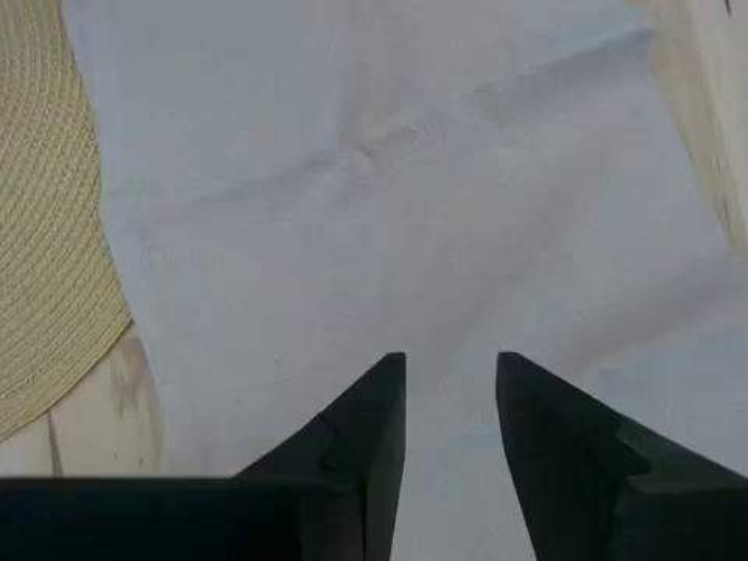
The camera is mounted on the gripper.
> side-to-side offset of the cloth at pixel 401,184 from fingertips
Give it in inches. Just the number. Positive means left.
+0.4
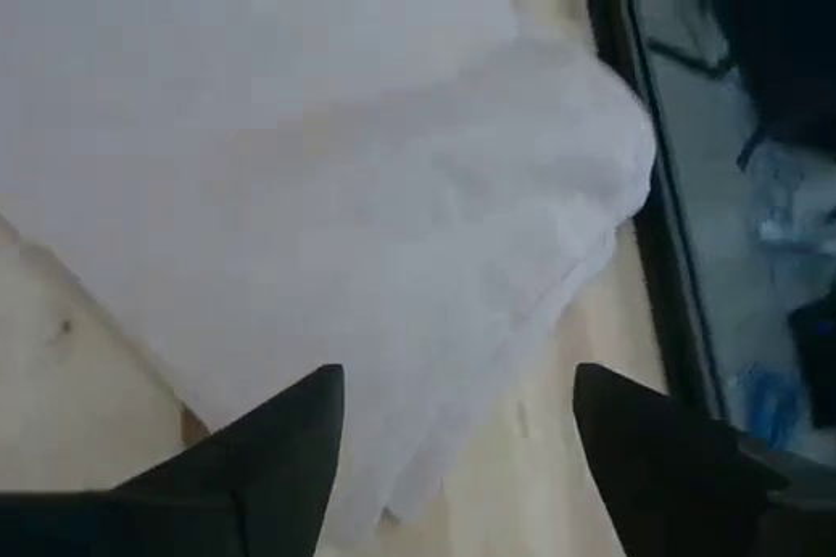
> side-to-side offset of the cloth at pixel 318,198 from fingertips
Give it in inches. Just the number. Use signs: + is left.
+1.7
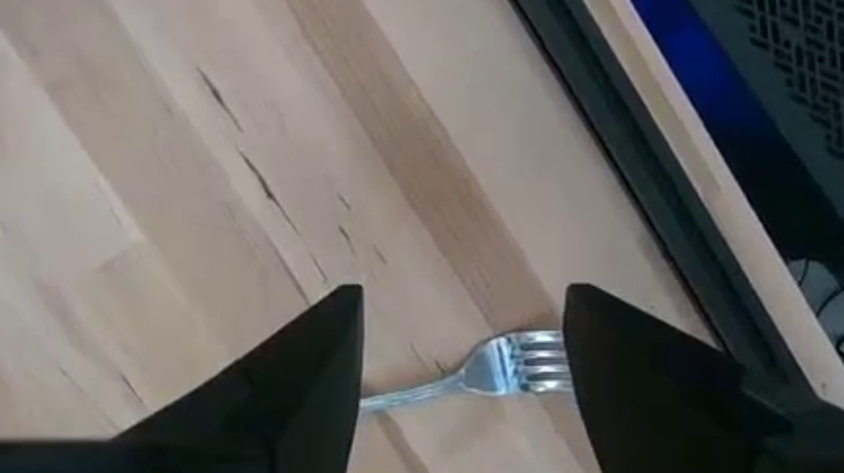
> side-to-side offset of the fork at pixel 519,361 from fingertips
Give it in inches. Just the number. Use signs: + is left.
-1.6
